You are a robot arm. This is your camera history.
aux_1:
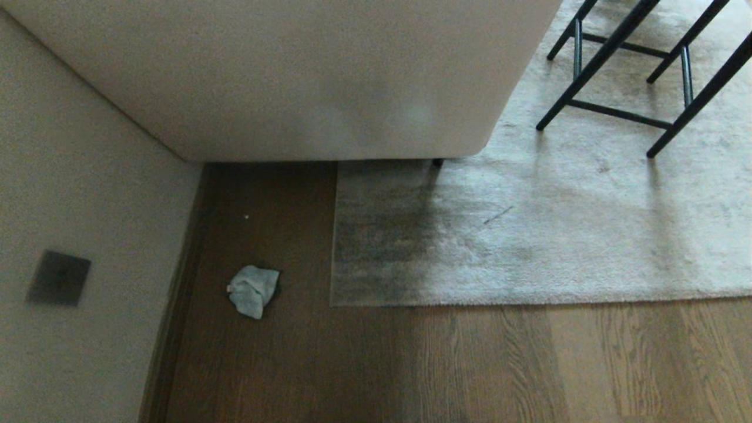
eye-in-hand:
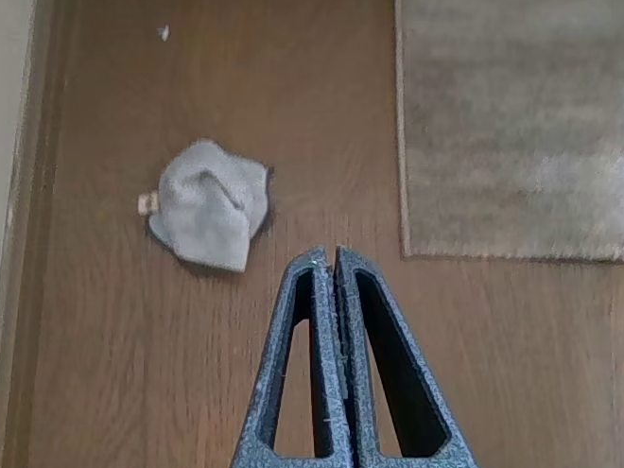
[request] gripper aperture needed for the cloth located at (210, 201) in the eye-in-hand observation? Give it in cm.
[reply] Roughly 11.9 centimeters
